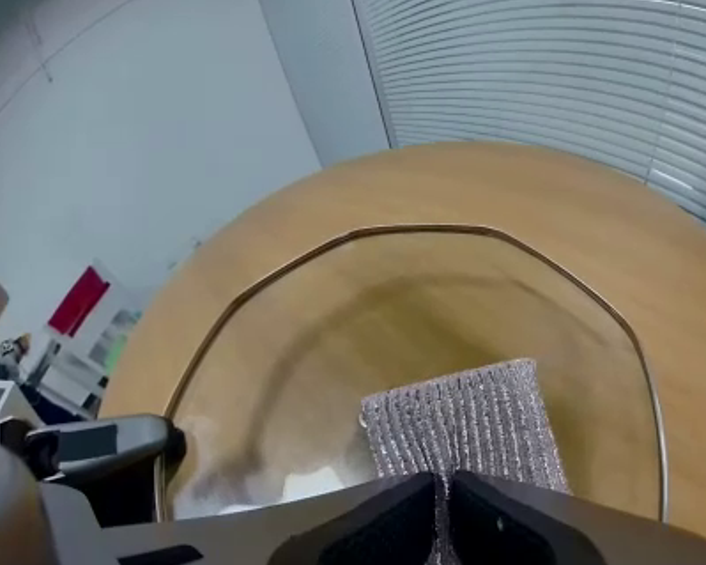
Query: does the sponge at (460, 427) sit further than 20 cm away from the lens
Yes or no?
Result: No.
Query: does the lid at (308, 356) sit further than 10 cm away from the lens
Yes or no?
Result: Yes.
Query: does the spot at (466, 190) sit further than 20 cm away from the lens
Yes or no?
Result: Yes.
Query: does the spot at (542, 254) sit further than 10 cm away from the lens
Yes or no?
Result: Yes.
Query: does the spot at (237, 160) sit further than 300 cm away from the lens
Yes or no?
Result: No.
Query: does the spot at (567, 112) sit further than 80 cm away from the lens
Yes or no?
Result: No.
